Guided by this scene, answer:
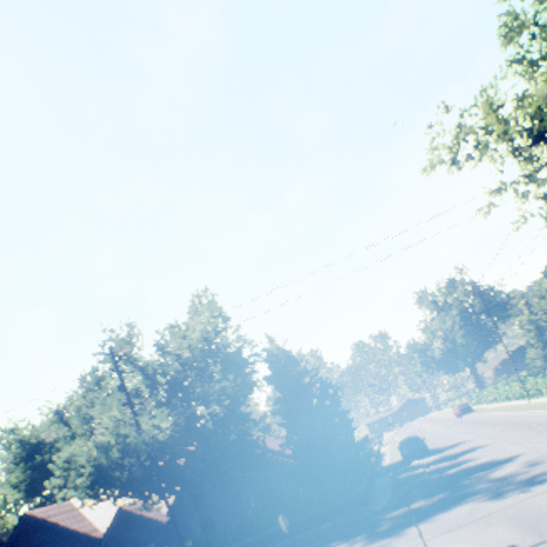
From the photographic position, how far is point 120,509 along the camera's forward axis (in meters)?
36.0

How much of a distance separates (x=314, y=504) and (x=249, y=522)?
3.52 m

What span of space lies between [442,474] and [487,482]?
720cm

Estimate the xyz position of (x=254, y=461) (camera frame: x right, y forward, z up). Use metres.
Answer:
(-0.93, 26.61, -9.78)

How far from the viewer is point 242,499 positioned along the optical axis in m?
34.9

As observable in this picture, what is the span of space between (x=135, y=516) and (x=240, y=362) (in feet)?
45.1

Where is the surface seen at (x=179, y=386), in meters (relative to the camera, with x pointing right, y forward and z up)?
(-5.29, 30.90, -6.68)

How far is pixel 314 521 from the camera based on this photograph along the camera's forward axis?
25.3 metres

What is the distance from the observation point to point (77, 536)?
124 feet

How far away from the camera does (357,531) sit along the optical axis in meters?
19.9

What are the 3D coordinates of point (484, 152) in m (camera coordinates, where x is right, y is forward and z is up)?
(13.13, 33.23, 7.20)

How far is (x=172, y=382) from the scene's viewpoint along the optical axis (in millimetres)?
29090

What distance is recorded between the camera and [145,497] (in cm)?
2861

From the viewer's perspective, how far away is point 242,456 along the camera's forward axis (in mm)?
26616

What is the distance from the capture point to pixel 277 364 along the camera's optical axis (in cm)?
3084
